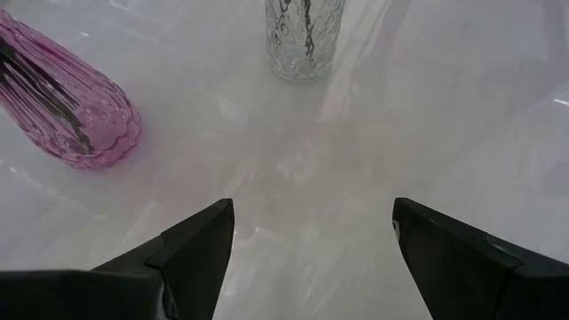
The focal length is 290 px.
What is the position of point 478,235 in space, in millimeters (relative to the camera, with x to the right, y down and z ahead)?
(50, 19, 74)

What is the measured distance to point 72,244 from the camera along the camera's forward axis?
0.21 m

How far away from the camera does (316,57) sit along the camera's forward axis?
0.855 ft

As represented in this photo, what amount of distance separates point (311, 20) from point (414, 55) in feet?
0.45

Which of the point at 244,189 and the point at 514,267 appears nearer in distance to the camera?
the point at 514,267

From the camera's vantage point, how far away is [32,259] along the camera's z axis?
207mm

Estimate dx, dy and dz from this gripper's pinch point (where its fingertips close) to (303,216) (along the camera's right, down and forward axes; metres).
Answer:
(0.003, 0.023, 0.118)

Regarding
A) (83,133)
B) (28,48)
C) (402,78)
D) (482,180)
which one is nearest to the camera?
(28,48)

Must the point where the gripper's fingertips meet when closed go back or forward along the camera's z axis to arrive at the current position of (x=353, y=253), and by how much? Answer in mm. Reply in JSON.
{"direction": "forward", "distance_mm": 107}

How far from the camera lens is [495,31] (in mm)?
316

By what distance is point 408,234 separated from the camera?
0.311ft

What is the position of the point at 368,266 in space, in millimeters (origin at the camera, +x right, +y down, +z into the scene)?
(60, 77, 213)

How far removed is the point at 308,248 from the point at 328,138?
0.323ft

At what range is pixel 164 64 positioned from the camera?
0.29 meters

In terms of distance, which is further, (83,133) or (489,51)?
(489,51)

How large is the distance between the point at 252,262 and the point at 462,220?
17.0 cm

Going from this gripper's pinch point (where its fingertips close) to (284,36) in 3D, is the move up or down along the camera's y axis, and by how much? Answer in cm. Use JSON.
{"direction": "up", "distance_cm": 12.5}

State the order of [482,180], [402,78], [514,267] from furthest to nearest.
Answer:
[402,78]
[482,180]
[514,267]

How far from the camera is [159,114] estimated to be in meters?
0.26

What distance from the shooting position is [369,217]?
0.23 m

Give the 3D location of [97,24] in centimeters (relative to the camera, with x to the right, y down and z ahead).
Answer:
(-20.6, -15.1, 30.9)

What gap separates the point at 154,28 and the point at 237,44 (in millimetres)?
94

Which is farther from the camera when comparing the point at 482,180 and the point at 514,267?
the point at 482,180

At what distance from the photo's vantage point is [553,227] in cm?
22.9

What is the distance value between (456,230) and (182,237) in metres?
0.07

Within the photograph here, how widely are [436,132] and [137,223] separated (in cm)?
26.7

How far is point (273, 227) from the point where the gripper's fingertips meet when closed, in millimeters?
120
